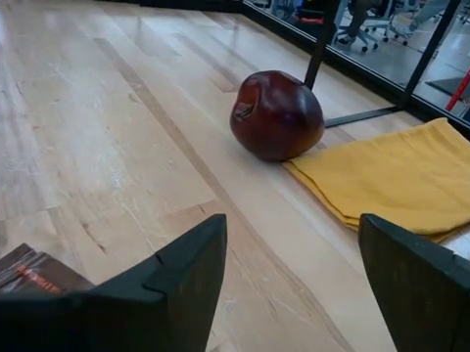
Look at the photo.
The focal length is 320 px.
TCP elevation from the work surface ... 7cm
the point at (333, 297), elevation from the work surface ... 0cm
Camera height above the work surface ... 15cm
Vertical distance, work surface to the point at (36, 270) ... 3cm
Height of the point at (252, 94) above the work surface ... 5cm
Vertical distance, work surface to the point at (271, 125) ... 4cm
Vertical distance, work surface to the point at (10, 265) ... 2cm
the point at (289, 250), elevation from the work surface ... 0cm
